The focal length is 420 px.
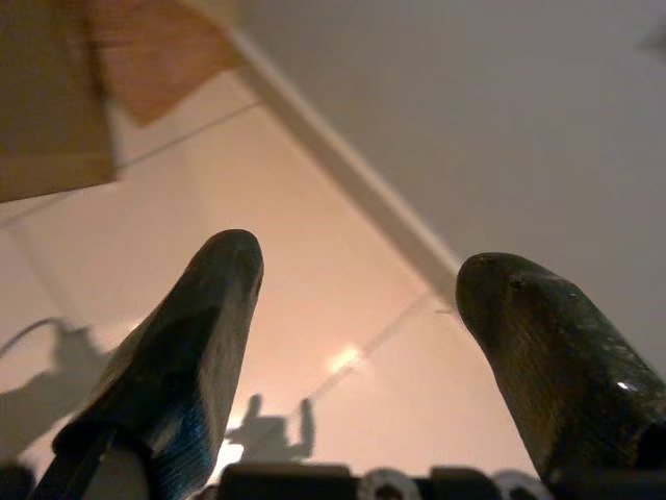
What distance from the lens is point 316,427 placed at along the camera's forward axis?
0.675m

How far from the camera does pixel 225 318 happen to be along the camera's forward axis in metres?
0.071

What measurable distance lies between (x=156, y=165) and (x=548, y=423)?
34.30 inches

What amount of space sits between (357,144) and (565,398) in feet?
2.465

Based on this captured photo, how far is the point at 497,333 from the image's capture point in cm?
8.3

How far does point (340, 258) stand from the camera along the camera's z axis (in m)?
0.814

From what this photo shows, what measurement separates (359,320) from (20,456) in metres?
0.534

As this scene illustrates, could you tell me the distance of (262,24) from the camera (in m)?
0.817

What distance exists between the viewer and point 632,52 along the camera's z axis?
367 millimetres

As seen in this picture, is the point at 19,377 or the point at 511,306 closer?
the point at 511,306

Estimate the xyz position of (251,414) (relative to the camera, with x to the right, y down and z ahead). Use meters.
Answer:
(-0.127, 0.268, 0.667)

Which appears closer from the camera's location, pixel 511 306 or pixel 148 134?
pixel 511 306

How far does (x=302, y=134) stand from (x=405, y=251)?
32.3 centimetres

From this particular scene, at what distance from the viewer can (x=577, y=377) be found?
6.2 centimetres

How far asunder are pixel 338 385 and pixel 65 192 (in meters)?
0.620

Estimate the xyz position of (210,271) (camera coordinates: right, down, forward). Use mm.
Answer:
(-22, 5, 77)

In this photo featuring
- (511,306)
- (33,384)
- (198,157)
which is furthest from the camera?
(198,157)

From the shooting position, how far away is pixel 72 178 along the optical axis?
2.491 ft

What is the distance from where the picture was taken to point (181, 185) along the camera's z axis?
81.9cm

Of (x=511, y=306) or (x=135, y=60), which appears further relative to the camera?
(x=135, y=60)

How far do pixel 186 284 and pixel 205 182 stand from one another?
0.796 metres

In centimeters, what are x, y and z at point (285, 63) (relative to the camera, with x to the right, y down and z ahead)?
(-8.9, -35.4, 82.5)

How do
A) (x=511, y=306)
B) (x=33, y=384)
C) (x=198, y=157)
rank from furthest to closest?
(x=198, y=157)
(x=33, y=384)
(x=511, y=306)
